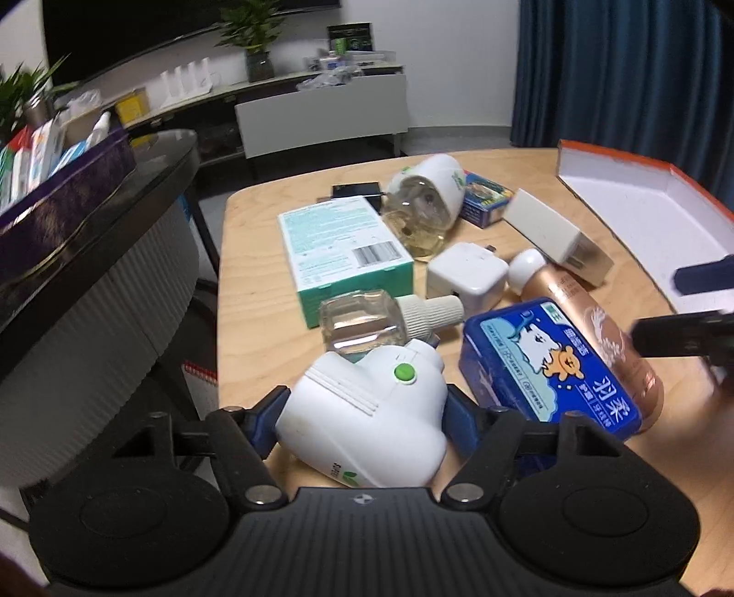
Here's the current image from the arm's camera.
<question>Are the camera and point [293, 240] less than 30 cm apart?</question>
<answer>yes</answer>
<question>Given point [576, 323] and point [505, 119], return the one farther from the camera.</question>
<answer>point [505, 119]</answer>
<question>Which is nearest the camera out of point [654, 254] and the white plug-in vaporizer at [357, 441]?</question>
<answer>white plug-in vaporizer at [357, 441]</answer>
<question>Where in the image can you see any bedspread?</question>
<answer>not found</answer>
